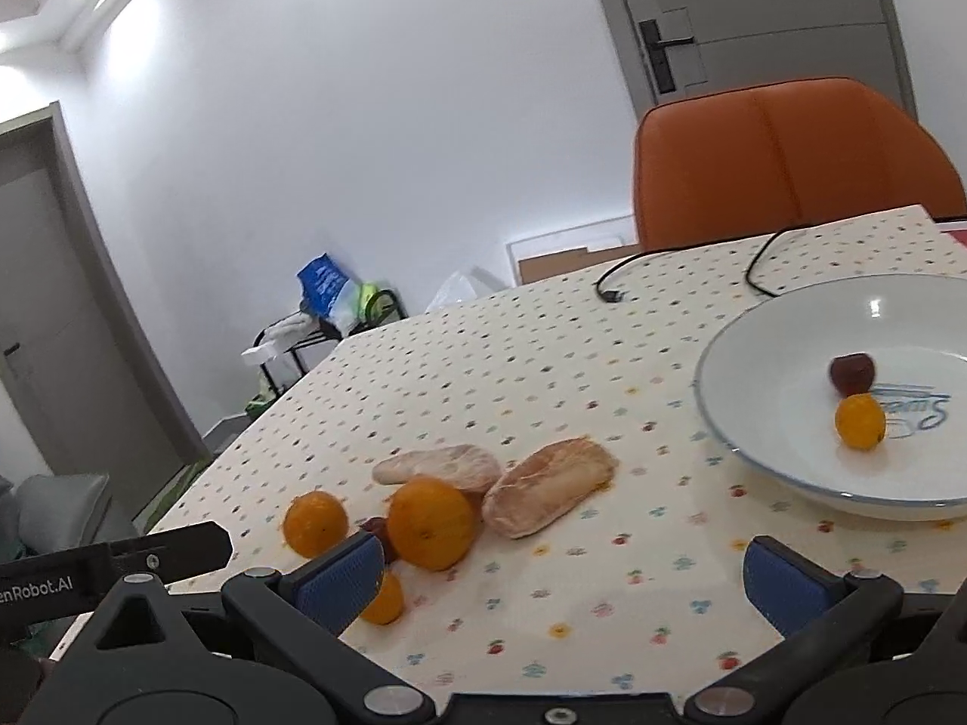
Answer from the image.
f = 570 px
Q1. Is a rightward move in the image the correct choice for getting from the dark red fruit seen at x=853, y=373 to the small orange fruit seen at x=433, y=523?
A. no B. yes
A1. A

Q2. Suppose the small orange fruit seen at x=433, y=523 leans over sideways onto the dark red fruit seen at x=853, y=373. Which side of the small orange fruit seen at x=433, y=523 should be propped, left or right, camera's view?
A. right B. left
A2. A

